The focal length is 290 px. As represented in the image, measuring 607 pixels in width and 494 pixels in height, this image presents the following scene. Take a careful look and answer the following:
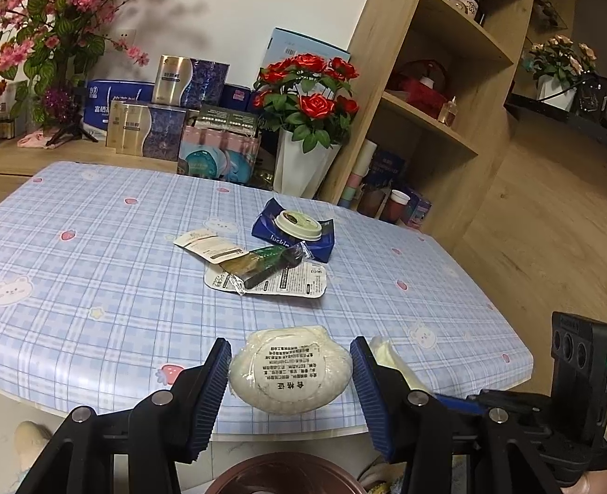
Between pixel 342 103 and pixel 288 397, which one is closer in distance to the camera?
pixel 288 397

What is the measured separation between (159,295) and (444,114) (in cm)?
96.1

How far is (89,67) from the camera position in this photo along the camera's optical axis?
68.5 cm

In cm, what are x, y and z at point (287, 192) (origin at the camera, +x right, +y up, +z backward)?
(-4.5, 15.6, -80.7)

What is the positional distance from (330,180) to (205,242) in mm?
510

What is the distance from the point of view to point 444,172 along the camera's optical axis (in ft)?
3.113

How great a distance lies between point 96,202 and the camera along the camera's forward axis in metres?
0.436

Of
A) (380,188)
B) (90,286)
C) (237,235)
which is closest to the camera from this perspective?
(90,286)

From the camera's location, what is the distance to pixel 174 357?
260 millimetres

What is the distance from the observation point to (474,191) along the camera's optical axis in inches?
34.26

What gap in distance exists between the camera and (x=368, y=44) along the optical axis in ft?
2.397

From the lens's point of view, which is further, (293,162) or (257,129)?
(257,129)

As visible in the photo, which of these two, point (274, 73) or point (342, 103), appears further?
point (342, 103)

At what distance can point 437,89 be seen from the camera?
36.00 inches

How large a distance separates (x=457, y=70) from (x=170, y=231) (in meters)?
1.175

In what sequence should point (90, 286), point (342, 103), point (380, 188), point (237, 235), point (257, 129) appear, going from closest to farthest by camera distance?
1. point (90, 286)
2. point (237, 235)
3. point (342, 103)
4. point (257, 129)
5. point (380, 188)

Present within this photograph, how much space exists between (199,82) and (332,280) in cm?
70.2

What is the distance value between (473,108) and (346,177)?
0.586 m

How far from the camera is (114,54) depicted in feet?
2.319

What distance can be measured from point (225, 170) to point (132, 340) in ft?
1.764

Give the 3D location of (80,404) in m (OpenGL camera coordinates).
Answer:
(-0.210, -0.145, -0.178)

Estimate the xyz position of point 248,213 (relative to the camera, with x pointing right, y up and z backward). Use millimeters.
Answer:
(-114, 71, -594)

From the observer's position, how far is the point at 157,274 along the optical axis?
0.351 meters
